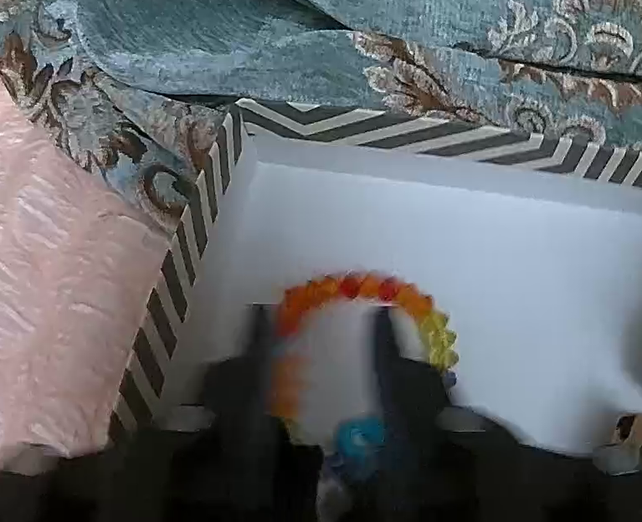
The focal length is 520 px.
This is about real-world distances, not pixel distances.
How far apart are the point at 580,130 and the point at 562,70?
1.42 inches

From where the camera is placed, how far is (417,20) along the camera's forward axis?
20.3cm

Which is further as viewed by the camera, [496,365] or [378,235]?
[378,235]

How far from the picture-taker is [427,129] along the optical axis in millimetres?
169

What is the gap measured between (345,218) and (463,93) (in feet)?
0.235

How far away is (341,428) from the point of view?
0.157m

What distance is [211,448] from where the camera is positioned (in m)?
0.078

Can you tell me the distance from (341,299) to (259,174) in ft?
0.193

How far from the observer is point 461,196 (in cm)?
19.0

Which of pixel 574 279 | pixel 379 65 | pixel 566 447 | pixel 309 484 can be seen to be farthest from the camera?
pixel 379 65

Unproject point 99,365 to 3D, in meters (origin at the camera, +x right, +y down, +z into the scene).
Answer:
(-0.077, 0.038, 0.168)

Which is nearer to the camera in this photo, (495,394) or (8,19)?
(495,394)

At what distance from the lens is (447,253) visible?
18.1 centimetres

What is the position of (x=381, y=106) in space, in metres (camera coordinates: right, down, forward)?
(0.025, -0.062, 0.202)

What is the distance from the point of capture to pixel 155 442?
0.075 meters

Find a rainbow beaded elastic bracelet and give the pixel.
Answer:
(392, 294)

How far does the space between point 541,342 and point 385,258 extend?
0.063m

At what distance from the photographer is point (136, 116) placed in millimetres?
197
